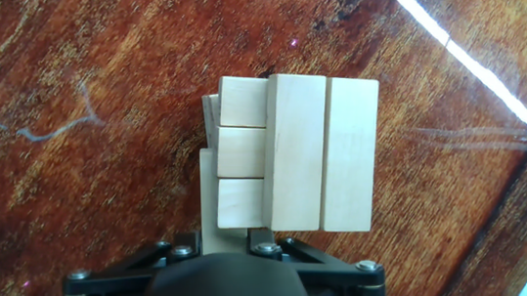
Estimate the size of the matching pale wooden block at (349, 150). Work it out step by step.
Physical size ≈ 7.5 cm
Edges: (345, 230), (353, 79)
Apparent size = √((353 - 345)² + (230 - 79)²) = 151 px
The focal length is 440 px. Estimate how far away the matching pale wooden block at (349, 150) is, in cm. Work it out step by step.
Depth = focal length · physical size / apparent size = 440 · 7.5 / 151 = 21.9 cm
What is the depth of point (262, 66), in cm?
31.5
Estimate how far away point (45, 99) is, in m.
0.291
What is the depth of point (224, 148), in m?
0.224
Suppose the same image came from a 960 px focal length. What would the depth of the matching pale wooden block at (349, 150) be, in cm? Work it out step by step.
Depth = focal length · physical size / apparent size = 960 · 7.5 / 151 = 47.7 cm
